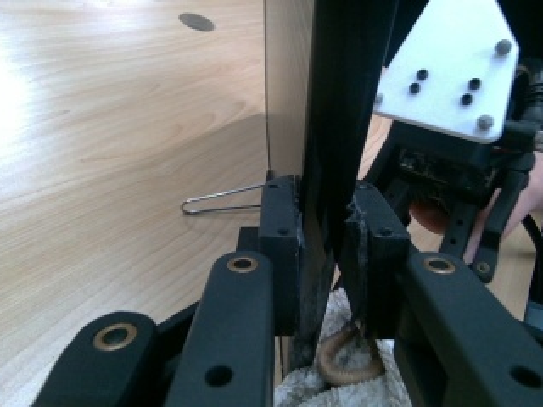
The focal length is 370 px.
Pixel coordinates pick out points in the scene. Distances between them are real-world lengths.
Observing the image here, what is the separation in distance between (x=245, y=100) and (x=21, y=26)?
0.235 metres

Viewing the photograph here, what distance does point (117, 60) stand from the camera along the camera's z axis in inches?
15.30

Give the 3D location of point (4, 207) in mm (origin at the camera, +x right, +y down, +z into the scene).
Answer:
(-174, 3, 242)

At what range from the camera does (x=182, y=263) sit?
0.258m

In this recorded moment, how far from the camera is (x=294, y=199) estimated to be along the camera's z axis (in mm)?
98

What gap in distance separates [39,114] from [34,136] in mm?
27

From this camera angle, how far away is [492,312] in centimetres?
5.9

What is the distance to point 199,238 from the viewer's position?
0.276 m

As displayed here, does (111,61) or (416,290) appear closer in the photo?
(416,290)

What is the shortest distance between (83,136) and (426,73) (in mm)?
269

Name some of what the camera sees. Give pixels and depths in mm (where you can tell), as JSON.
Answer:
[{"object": "board", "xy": [336, 102], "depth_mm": 74}, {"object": "thin wire leg", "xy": [218, 200]}]

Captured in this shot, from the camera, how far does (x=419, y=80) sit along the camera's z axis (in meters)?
0.146

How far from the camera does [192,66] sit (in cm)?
42.8

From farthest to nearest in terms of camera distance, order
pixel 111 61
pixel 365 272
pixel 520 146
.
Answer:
pixel 111 61 → pixel 520 146 → pixel 365 272

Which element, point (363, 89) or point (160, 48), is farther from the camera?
point (160, 48)

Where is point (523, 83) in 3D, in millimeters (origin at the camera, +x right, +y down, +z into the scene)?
(112, -53, 160)

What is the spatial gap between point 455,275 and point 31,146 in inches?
12.12

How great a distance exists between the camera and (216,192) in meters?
0.311
